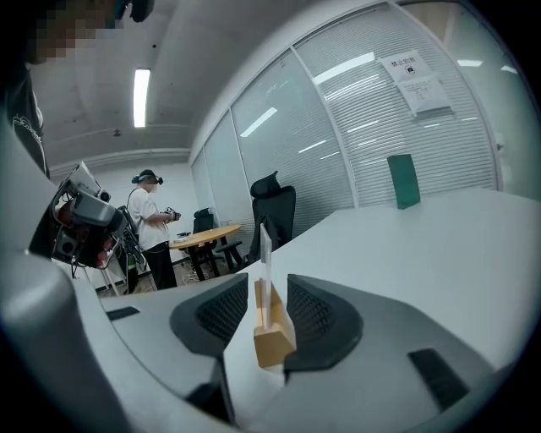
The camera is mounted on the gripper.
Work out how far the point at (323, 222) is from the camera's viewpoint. Close to 66.5 centimeters.
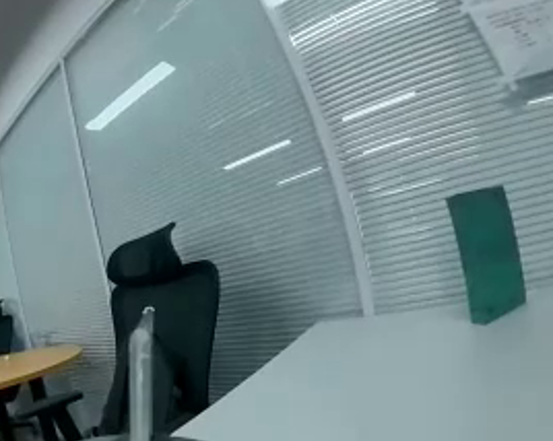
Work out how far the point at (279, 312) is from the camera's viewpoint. Close to 104.8 centimeters.
